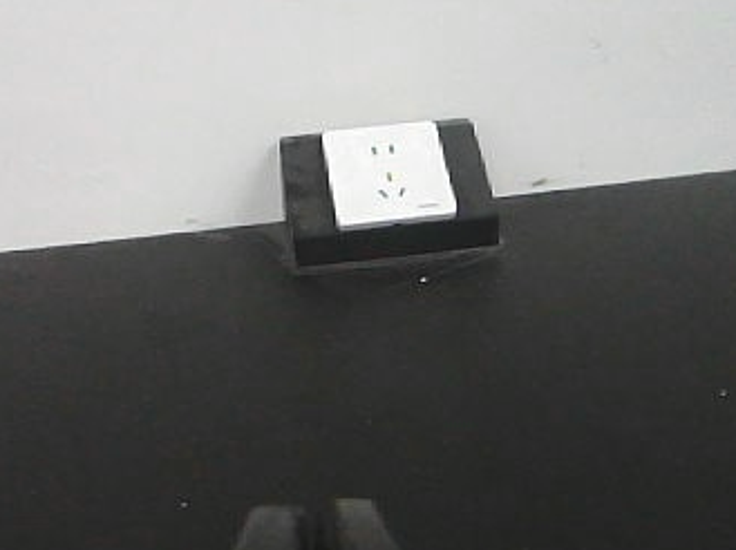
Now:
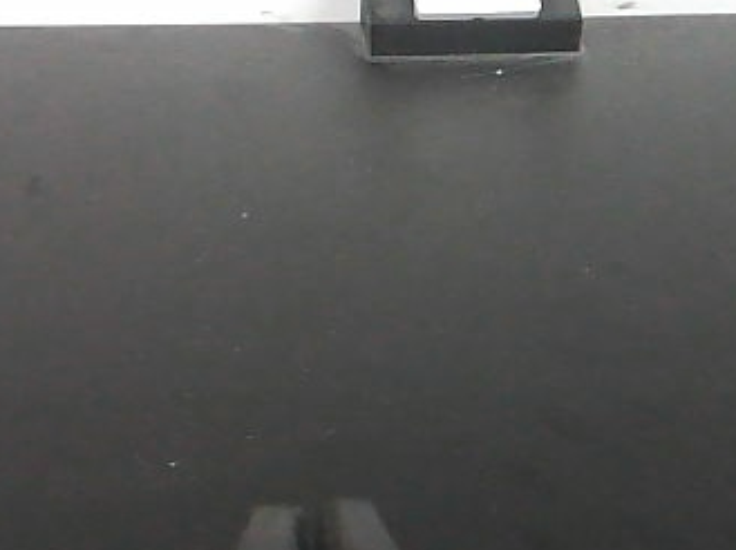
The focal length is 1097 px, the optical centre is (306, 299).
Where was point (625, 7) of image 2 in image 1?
[537, 185]
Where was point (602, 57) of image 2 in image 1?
[520, 242]
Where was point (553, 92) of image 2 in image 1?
[478, 293]
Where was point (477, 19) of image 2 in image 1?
[397, 224]
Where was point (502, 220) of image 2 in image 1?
[440, 480]
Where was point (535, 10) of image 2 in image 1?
[452, 210]
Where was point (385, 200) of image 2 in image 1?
[325, 463]
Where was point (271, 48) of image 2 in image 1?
[199, 265]
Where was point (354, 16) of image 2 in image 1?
[278, 221]
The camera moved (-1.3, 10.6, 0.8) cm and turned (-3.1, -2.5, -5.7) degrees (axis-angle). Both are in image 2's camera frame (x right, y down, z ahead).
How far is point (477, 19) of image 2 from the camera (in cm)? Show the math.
Match in image 1: (397, 224)
Lens distortion: small
Without the rotation = (397, 224) rotated by (3.1, 2.5, 5.7) degrees = (456, 176)
Shift in y = 176 - 19 = 157 px
Pixels from centre = 176 - 299 = -123 px
Depth = (focal length * move down - pixels from centre * move ahead) / shift = (1097 * 10.6 - (-123) * 0.8) / 157 = (11628.2 - (-98.4)) / 157 = 11726.6 / 157 = 74.7 cm
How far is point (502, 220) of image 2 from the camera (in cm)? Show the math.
Match in image 1: (440, 480)
Lens distortion: small
Without the rotation = (440, 480) rotated by (3.1, 2.5, 5.7) degrees = (472, 435)
Shift in y = 435 - 220 = 215 px
Pixels from centre = 435 - 299 = 136 px
Depth = (focal length * move down - pixels from centre * move ahead) / shift = (1097 * 10.6 - 136 * 0.8) / 215 = (11628.2 - 108.8) / 215 = 11519.4 / 215 = 53.6 cm
